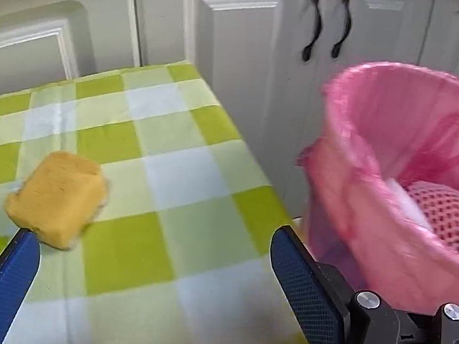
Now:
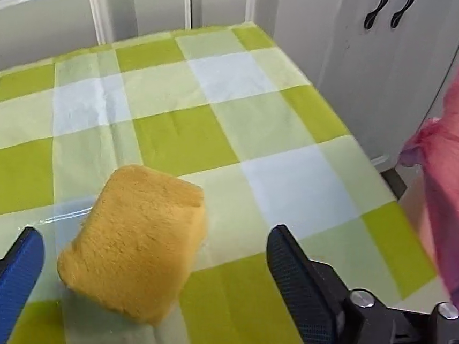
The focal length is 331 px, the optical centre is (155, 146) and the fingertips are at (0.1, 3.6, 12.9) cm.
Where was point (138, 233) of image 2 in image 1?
[54, 185]
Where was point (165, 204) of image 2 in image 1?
[74, 171]
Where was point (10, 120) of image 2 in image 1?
out of view
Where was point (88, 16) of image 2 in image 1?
[58, 57]
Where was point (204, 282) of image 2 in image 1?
[100, 228]
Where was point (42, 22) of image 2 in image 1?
[24, 61]
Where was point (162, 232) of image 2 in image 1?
[68, 186]
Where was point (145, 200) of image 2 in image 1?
[62, 168]
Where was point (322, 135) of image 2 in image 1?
[214, 139]
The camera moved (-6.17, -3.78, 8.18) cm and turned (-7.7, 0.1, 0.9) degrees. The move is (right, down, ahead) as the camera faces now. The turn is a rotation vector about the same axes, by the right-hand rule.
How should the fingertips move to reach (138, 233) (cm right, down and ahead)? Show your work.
Same point in image 1: (54, 185)
Lens distortion: small
Corrected for the turn = (54, 185) rotated by (7.7, -0.1, -0.9) degrees = (54, 142)
Shift in y = 142 - 233 = -91 px
Pixels from centre = 142 - 146 = -4 px
Depth = (focal length * move down - pixels from centre * move ahead) / shift = (331 * (-3.78) - (-4) * 8.18) / (-91) = (-1251.18 - (-32.72)) / (-91) = -1218.46 / (-91) = 13.4 cm
Right of the camera = (x - centre x) * depth / focal length = (138 - 155) * 13.4 / 331 = -0.7 cm
Down from the camera = (y - centre y) * depth / focal length = (233 - 146) * 13.4 / 331 = 3.5 cm
Offset = (right, down, depth) - fingertips = (-0.7, 3.5, 13.4) - (0.1, 3.6, 12.9) = (-0.8, -0.1, 0.5) cm
Between the fingers? yes
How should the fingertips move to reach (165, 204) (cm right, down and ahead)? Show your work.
Same point in image 1: (74, 171)
Lens distortion: small
Corrected for the turn = (74, 171) rotated by (7.7, -0.1, -0.9) degrees = (74, 128)
Shift in x = 74 - 165 = -91 px
Pixels from centre = 74 - 155 = -81 px
Depth = (focal length * move right - pixels from centre * move ahead) / shift = (331 * (-6.17) - (-81) * 8.18) / (-91) = (-2042.27 - (-662.58)) / (-91) = -1379.69 / (-91) = 15.2 cm
Right of the camera = (x - centre x) * depth / focal length = (165 - 155) * 15.2 / 331 = 0.5 cm
Down from the camera = (y - centre y) * depth / focal length = (204 - 146) * 15.2 / 331 = 2.7 cm
Offset = (right, down, depth) - fingertips = (0.5, 2.7, 15.2) - (0.1, 3.6, 12.9) = (0.4, -0.9, 2.3) cm
Between the fingers? no
